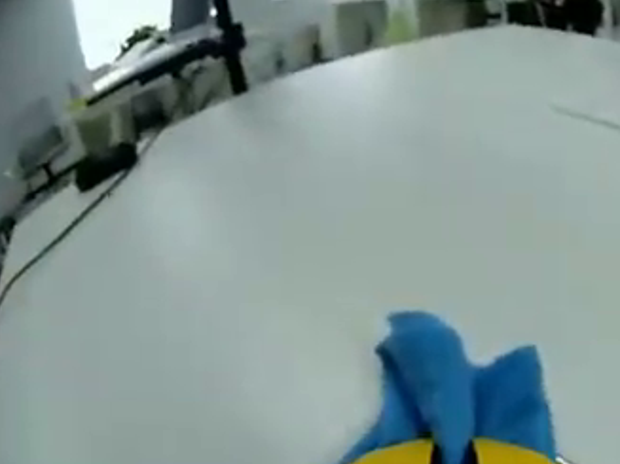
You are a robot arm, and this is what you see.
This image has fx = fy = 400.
Input: How distant is the blue cloth at <452, 383> from the surface at <103, 252>?
Output: The direct distance between the surface at <103, 252> and the blue cloth at <452, 383> works out to 30.4 cm.
Input: Which of the blue cloth at <452, 383> and the surface at <323, 285> is the camera farther from?
Output: Comparing how far the blue cloth at <452, 383> and the surface at <323, 285> are from the camera, the farther is the surface at <323, 285>.
Input: What's the distance to the surface at <562, 432> from the camera position?
Output: The depth of the surface at <562, 432> is 10.8 cm.
